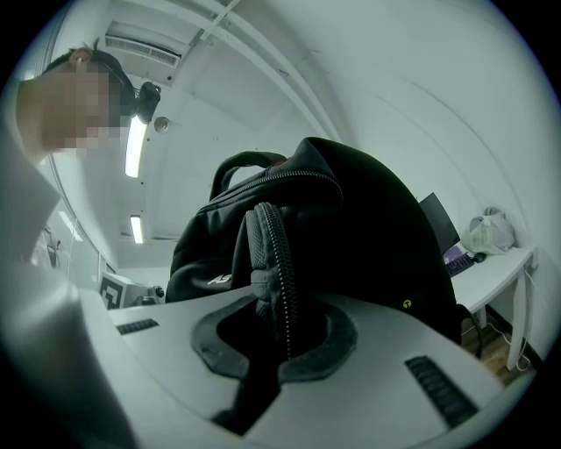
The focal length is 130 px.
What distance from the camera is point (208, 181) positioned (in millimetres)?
2412

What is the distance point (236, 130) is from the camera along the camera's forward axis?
175.6 cm

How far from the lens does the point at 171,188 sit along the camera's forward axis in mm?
2162

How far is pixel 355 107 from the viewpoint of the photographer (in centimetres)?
107.5

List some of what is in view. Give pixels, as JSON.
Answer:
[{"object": "backpack", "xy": [351, 228]}]

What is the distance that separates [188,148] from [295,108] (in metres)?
1.81

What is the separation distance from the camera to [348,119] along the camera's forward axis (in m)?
1.52

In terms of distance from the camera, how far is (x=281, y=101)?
5.090ft

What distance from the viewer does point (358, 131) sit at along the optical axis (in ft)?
5.06

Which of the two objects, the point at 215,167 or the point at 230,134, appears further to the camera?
the point at 215,167

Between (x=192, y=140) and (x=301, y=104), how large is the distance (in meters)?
1.63

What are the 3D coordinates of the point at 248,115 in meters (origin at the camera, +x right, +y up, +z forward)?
(-0.475, 1.573, 1.612)

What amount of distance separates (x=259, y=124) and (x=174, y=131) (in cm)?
126.3

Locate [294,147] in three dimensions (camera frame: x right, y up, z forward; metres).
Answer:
(0.265, 1.482, 2.431)

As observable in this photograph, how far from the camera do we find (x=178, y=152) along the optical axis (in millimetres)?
1639

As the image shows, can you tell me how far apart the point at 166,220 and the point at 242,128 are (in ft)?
9.62
